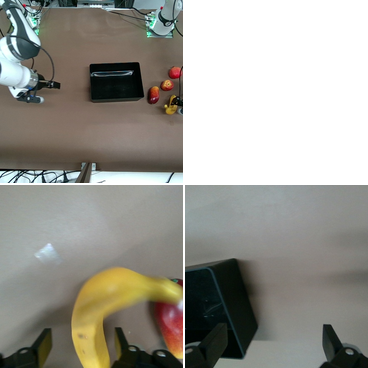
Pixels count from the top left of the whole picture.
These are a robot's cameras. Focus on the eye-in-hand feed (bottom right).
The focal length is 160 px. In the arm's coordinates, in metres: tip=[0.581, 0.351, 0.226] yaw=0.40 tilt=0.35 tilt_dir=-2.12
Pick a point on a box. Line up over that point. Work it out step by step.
Box: at (232, 294)
Spot straight below the gripper: (310, 264)
Gap right in the image: about -0.166 m
Gap up in the image: about -0.062 m
Image right, in the arm's axes = (cos(yaw), sin(yaw)) = (cos(0.40), sin(0.40)) = (0.921, 0.389)
Image up, in the arm's axes = (-sin(yaw), cos(yaw)) = (-0.389, 0.921)
Move = gap right * image right + gap up * image up = -0.166 * (0.921, 0.389) + (-0.062) * (-0.389, 0.921) = (-0.129, -0.122) m
Target = tip + move = (0.581, 0.351) + (-0.129, -0.122) = (0.452, 0.229) m
Length of the move = sqrt((-0.129)^2 + (-0.122)^2) = 0.178 m
Lined up already (within 0.02 m)? 0.178 >= 0.02, so no
